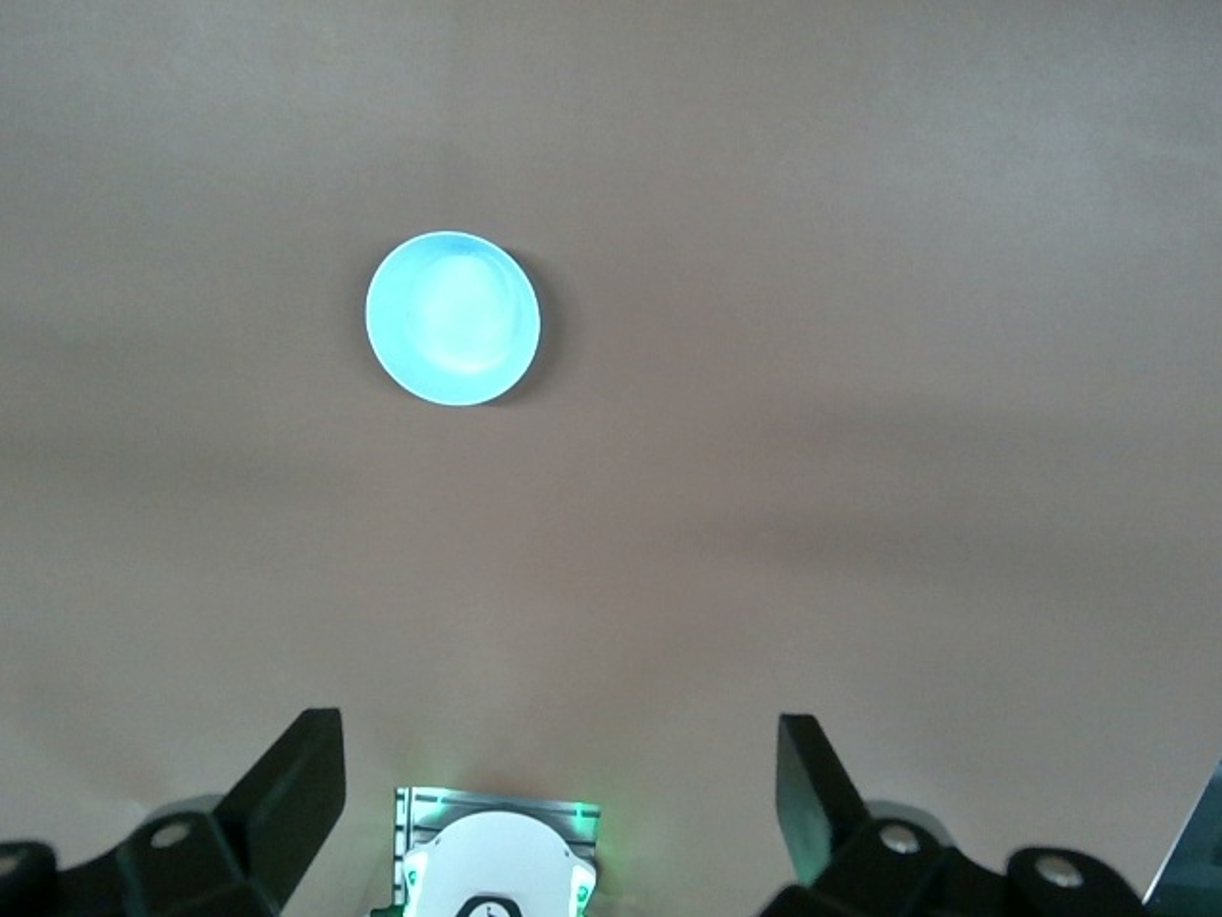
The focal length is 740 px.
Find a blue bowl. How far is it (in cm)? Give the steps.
Pixel: (451, 306)
Edges: (367, 318), (539, 318)
Span in pixels = 539 - 367 = 172 px
Real span: about 11.9 cm
Depth = focal length * real span / span in pixels = 740 * 11.9 / 172 = 51.2 cm
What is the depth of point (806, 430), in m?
0.583
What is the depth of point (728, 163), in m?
0.517
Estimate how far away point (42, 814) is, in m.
0.707
